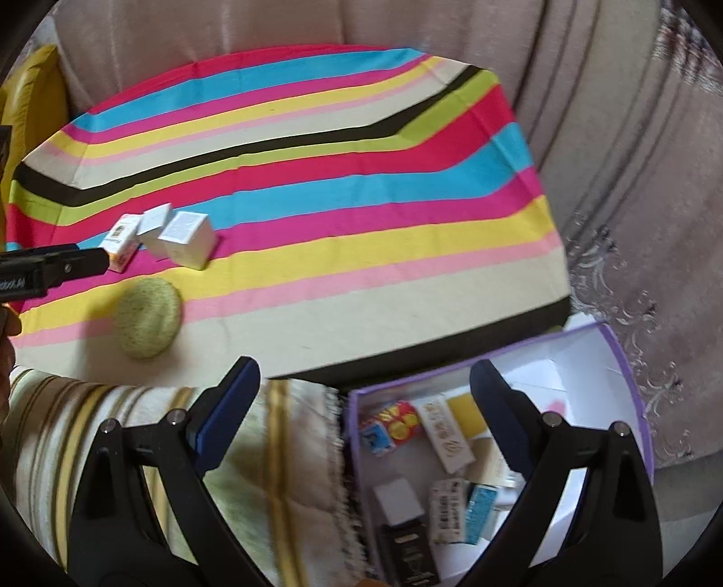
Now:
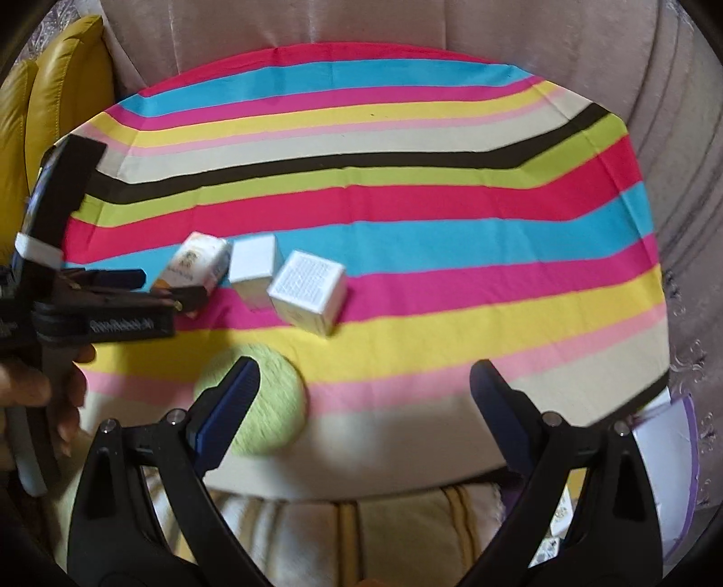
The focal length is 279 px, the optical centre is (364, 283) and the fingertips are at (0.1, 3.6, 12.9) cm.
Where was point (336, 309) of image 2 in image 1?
[209, 251]
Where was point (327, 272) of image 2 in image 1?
[196, 219]
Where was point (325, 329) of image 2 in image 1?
[200, 264]
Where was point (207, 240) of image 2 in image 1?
[132, 217]
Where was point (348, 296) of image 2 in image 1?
[219, 241]
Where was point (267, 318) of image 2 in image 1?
[165, 264]
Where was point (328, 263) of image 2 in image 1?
[199, 214]
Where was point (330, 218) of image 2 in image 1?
[219, 192]
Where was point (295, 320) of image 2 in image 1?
[178, 258]
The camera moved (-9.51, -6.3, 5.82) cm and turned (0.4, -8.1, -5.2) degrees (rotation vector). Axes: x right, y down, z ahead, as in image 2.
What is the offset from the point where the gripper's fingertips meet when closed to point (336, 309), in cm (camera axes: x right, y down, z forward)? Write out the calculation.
Same point in image 1: (209, 251)
Lens distortion: too large to triangulate
Depth by eye ≈ 20.2 cm
Right of the camera = (x − centre x) × depth / focal length = (336 − 364) × 20.2 / 279 = -2.0 cm
Down from the camera = (y − centre y) × depth / focal length = (309 − 283) × 20.2 / 279 = 1.9 cm
Offset = (right, down, depth) − fingertips = (-2.0, 1.9, 20.2) − (0.1, 3.6, 12.9) = (-2.1, -1.7, 7.3) cm
Would the fingertips close on that exact spot? no
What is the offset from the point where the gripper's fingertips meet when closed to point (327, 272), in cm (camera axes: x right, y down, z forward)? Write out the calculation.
Same point in image 1: (196, 219)
Lens distortion: too large to triangulate
Depth by eye ≈ 18.3 cm
Right of the camera = (x − centre x) × depth / focal length = (327 − 364) × 18.3 / 279 = -2.4 cm
Down from the camera = (y − centre y) × depth / focal length = (272 − 283) × 18.3 / 279 = -0.7 cm
Offset = (right, down, depth) − fingertips = (-2.4, -0.7, 18.3) − (0.1, 3.6, 12.9) = (-2.5, -4.3, 5.4) cm
Would the fingertips close on that exact spot? no
